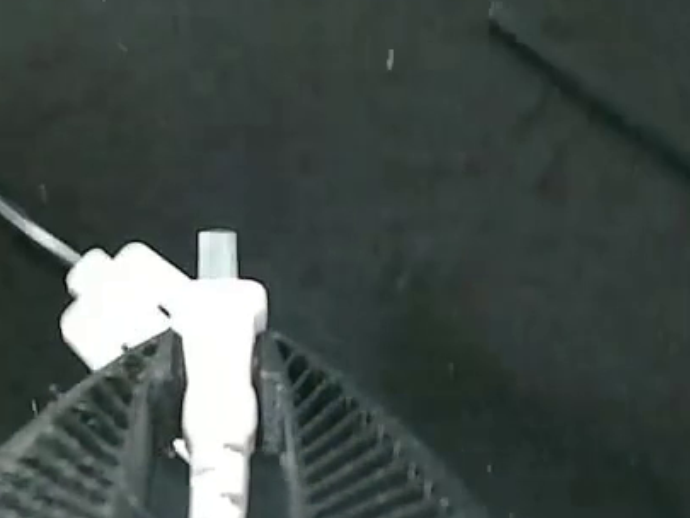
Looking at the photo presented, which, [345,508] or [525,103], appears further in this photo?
[525,103]

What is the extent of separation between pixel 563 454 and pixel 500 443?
14 millimetres

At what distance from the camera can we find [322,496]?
0.308 feet

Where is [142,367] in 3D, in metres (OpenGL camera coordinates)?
(-0.031, -0.017, -0.117)

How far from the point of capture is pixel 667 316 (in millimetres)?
193

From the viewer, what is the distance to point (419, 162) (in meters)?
0.20

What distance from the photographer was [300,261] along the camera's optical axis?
0.19 meters

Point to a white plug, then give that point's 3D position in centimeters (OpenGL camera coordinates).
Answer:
[222, 433], at (-1.9, -2.7, -11.8)

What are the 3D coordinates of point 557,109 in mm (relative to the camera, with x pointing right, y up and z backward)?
(53, 37, -200)

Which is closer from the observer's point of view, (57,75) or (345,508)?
(345,508)

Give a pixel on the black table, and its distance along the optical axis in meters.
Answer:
(544,280), 0.193 meters

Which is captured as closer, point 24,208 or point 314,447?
point 314,447

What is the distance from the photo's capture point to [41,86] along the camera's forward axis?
0.629 feet

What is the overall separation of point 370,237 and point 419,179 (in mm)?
19

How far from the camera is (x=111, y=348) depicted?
0.556 feet

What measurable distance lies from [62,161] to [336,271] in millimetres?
75

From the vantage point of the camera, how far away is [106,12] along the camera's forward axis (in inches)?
7.71

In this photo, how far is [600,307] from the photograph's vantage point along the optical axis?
193 millimetres

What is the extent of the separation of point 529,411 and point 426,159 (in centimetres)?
6.5
